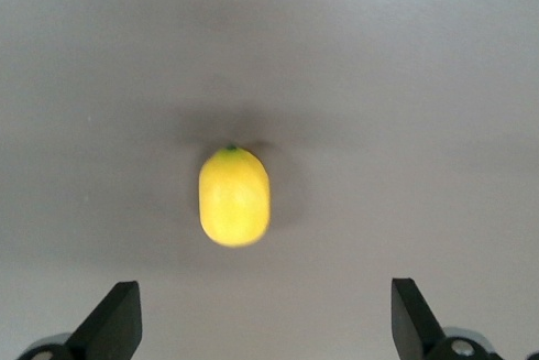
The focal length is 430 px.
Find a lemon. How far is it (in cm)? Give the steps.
Pixel: (233, 182)
Endpoints: (234, 145), (234, 247)
Span in the image = 247 - 145 = 102 px
Real span ≈ 8.6 cm
Distance from the camera = focal length · real span / span in the image = 430 · 8.6 / 102 = 36.3 cm
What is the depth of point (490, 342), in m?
0.452
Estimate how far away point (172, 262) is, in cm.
43.4
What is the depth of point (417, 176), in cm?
39.2
